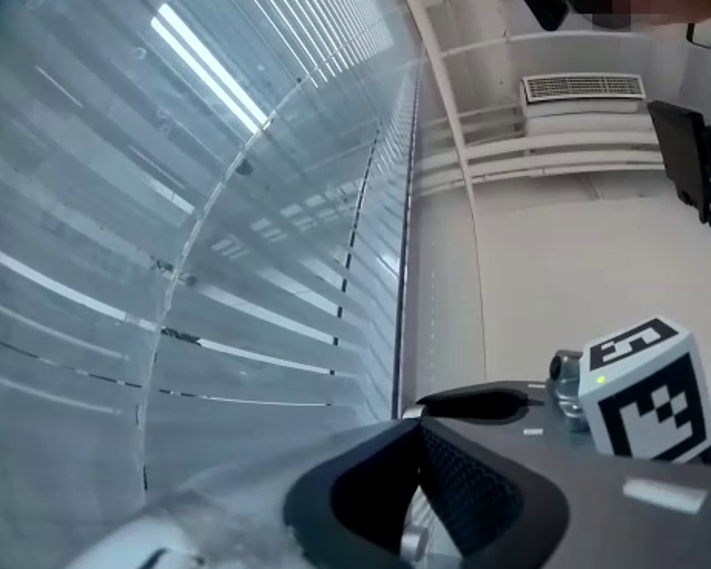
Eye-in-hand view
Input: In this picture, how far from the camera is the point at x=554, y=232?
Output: 4.2ft.
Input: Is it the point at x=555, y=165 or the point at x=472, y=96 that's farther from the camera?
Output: I'd go with the point at x=472, y=96.
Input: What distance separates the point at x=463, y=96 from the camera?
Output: I'd estimate 4.9ft.
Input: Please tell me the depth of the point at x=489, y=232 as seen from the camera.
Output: 5.1ft or so.
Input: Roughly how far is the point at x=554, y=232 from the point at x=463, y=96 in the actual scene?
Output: 4.4ft
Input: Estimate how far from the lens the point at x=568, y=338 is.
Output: Looks like 3.3ft.
